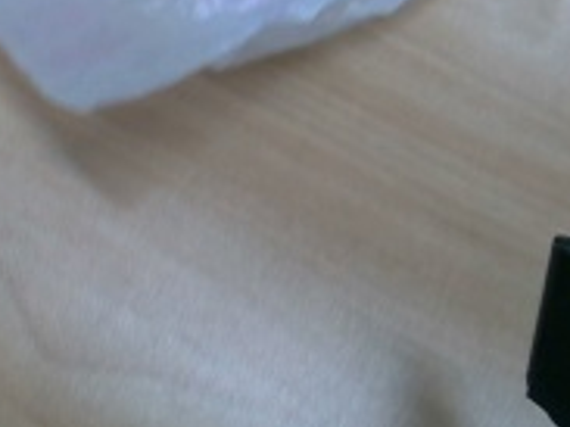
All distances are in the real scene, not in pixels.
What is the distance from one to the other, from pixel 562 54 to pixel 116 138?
0.099 metres

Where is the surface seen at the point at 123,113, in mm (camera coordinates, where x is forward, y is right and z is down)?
(139, -34, -21)

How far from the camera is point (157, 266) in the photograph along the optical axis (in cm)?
12.5

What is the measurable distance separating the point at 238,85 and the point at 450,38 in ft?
0.162

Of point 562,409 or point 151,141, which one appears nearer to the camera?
point 562,409

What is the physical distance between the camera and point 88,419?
111mm

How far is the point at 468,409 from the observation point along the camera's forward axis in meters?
0.123

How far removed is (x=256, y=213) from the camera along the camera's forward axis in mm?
134

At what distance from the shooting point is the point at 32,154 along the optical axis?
132 mm

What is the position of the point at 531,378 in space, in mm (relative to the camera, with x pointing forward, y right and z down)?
(100, 33, 23)

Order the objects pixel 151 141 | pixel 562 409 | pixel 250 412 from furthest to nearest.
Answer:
pixel 151 141 > pixel 250 412 > pixel 562 409

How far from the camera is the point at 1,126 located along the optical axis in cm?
13.4

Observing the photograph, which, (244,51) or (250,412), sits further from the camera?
(244,51)

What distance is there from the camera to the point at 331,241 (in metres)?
0.133

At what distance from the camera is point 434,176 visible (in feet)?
0.470

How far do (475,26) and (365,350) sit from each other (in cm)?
8.1

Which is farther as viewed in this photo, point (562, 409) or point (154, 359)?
point (154, 359)

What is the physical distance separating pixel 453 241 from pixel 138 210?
61mm

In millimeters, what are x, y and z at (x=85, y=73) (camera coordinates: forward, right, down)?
(141, -43, -30)

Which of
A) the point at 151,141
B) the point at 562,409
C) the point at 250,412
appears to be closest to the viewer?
the point at 562,409

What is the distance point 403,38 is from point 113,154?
0.230 ft

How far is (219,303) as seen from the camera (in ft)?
0.407

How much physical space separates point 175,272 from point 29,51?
61mm
